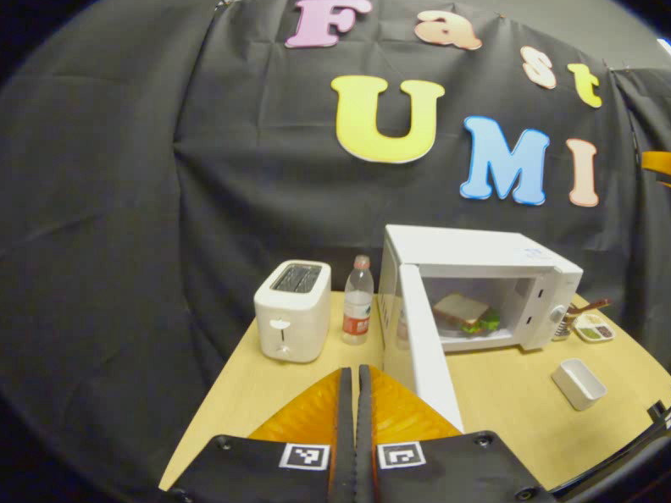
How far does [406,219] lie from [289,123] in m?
0.490

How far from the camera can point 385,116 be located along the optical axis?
2.390 ft

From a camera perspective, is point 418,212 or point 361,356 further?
point 418,212

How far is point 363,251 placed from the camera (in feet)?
2.706

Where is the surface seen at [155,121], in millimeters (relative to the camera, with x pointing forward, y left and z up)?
(569, 531, 420)

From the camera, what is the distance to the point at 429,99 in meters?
0.692

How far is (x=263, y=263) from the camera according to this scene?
2.806ft

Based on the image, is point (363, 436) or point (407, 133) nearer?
point (363, 436)

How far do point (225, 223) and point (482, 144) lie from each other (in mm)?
886

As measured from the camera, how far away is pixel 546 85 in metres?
0.601

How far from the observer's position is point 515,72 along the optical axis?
60.3 cm

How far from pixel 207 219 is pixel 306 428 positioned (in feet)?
2.776

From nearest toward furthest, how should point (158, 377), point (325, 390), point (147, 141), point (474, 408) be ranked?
point (325, 390) < point (474, 408) < point (147, 141) < point (158, 377)

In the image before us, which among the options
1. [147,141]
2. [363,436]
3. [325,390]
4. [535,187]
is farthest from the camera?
[535,187]

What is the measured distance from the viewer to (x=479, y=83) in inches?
25.74

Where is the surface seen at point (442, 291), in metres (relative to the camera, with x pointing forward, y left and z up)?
(0.689, -0.290, -0.126)

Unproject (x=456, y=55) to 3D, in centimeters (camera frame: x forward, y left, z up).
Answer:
(62.1, -40.0, 76.6)

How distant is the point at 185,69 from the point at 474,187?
107.2 cm

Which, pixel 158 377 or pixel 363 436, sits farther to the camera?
pixel 158 377

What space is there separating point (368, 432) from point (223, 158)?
33.12 inches

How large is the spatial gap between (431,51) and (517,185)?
0.616 metres

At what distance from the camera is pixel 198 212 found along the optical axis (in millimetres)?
789

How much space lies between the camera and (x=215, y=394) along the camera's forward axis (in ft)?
1.364
